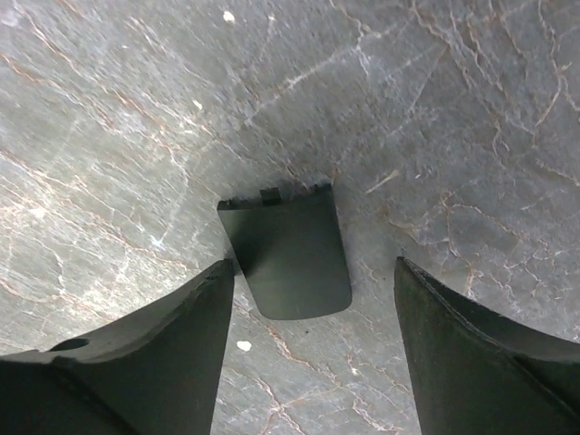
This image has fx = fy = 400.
[request] Which is nearer in depth, the spot at pixel (332, 60) or the spot at pixel (299, 197)? Reply in plain English.
[reply] The nearer one is the spot at pixel (332, 60).
[request] Work out how far the grey table at pixel (500, 136) is from the spot at pixel (223, 293). Reply in plain English.
[reply] Estimated: 10.0 cm.
[request] Distance of the grey table at pixel (500, 136) from the lens? Reply in plain English.
[reply] The grey table at pixel (500, 136) sits about 11.6 cm away.
[request] What distance separates the spot at pixel (297, 60) from the spot at pixel (299, 197)? Reply in plain English.
[reply] Around 4.3 cm, point to point.
[request] From where this photo was taken, how far away is the spot at pixel (297, 60)? Reply in plain English.
[reply] Its depth is about 10.8 cm.
[request] need distance the spot at pixel (136, 93) to the spot at pixel (332, 60)
Reply in plain English.
[reply] Just about 5.6 cm.
[request] Quick one: depth of the spot at pixel (136, 93)? Reply in plain English.
[reply] I'd estimate 11.6 cm.
[request] Give me the range from the camera to the spot at pixel (43, 140). Reply in plain English.
[reply] About 12.7 cm.
